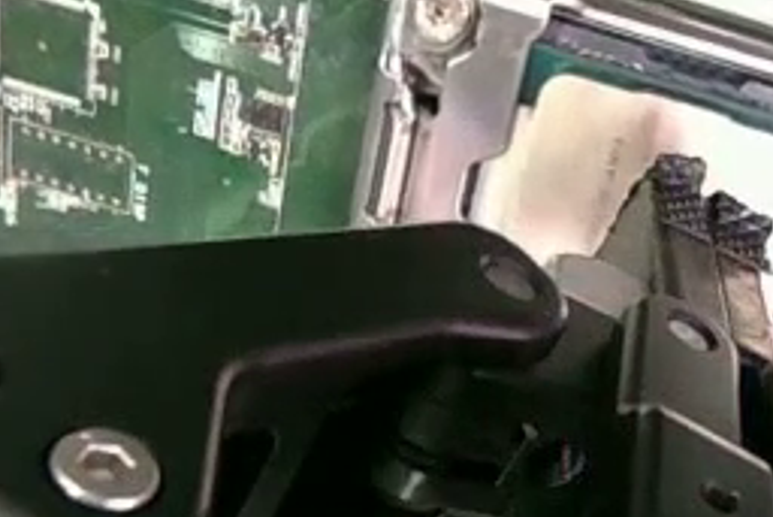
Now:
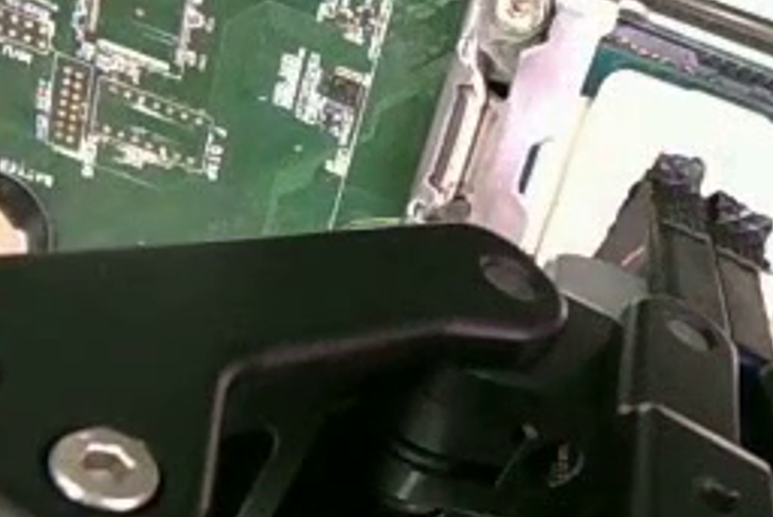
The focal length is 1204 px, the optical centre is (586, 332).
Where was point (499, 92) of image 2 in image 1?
[430, 107]
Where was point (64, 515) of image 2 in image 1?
on the gripper
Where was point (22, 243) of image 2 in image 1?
out of view
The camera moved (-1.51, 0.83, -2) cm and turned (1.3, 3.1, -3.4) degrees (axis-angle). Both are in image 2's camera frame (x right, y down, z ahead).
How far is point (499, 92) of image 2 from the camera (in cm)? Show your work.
In image 1: (430, 107)
Lens distortion: small
Corrected for the turn = (430, 107) rotated by (-1.3, -3.1, 3.4) degrees = (377, 123)
Shift in x = 377 - 499 = -122 px
Pixels from centre = 377 - 586 = -209 px
Depth = (focal length * move right - pixels from centre * move ahead) / shift = (1204 * (-1.51) - (-209) * (-2)) / (-122) = (-1818.04 - 418) / (-122) = -2236.04 / (-122) = 18.3 cm
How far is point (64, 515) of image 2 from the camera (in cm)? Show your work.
In image 1: it moves with the camera, so can't triangulate
Estimated depth ~ 6.7 cm
